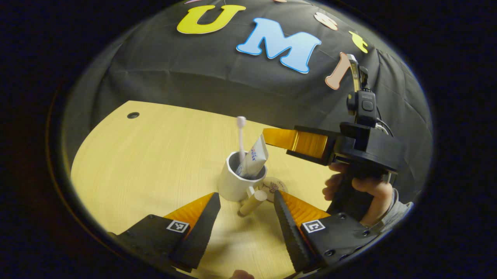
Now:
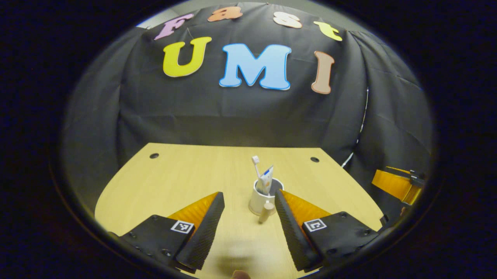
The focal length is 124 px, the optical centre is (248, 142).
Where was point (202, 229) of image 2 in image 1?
on the gripper
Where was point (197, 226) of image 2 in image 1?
on the gripper
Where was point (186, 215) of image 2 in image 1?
on the gripper
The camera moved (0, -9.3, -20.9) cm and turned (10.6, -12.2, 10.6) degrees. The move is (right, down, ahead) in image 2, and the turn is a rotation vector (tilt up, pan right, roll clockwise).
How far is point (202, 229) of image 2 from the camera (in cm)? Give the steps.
Same point in image 1: it moves with the camera, so can't triangulate
Depth ~ 6.4 cm
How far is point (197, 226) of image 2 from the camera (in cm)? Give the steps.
Same point in image 1: it moves with the camera, so can't triangulate
Depth ~ 6.7 cm
